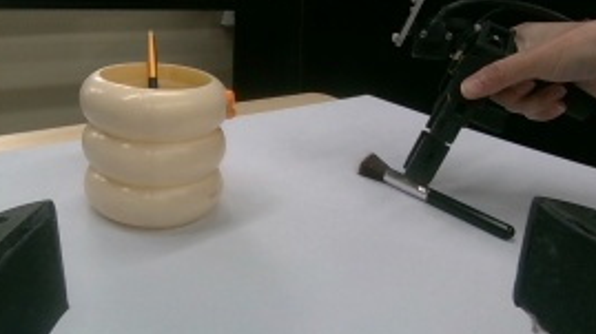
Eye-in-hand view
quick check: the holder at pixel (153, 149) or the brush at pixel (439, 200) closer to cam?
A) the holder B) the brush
A) the holder
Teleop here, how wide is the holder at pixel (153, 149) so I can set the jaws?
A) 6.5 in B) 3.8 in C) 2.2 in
B) 3.8 in
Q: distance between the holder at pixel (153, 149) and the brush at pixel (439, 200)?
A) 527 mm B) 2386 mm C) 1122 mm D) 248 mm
D) 248 mm
